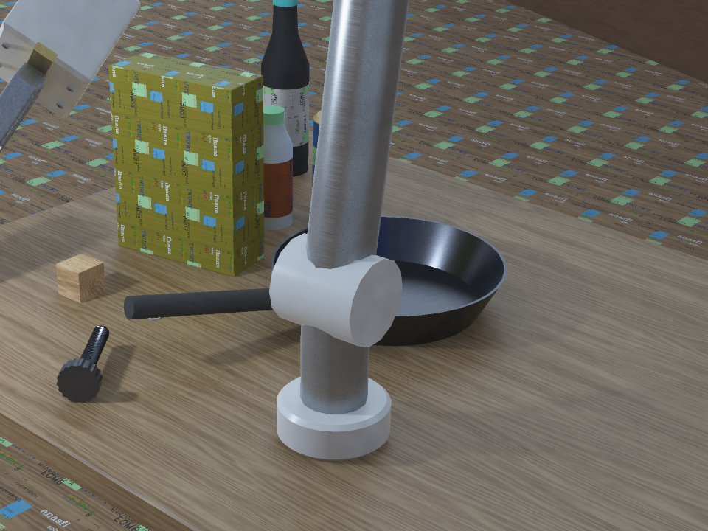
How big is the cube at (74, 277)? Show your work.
Physical span: about 4.7 cm
Edges: (57, 279), (104, 276)
Span in the image = sqrt((104 - 57)^2 + (279 - 276)^2) = 47 px
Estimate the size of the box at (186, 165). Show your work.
Physical span: about 21.8 cm
Edges: (185, 61), (187, 264)
Span in the image = sqrt((187 - 185)^2 + (264 - 61)^2) = 203 px
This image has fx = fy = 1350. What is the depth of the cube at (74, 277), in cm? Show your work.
Distance from the camera = focal length * physical span / span in the image = 1350 * 4.7 / 47 = 135.0 cm
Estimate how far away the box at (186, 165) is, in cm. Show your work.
Distance from the camera = focal length * physical span / span in the image = 1350 * 21.8 / 203 = 145.0 cm
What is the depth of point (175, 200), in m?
1.438
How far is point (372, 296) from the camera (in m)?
1.077
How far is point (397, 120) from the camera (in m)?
4.539
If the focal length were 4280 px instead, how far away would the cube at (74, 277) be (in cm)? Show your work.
Distance from the camera = focal length * physical span / span in the image = 4280 * 4.7 / 47 = 428.0 cm
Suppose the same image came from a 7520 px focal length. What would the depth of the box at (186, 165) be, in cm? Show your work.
Distance from the camera = focal length * physical span / span in the image = 7520 * 21.8 / 203 = 807.6 cm
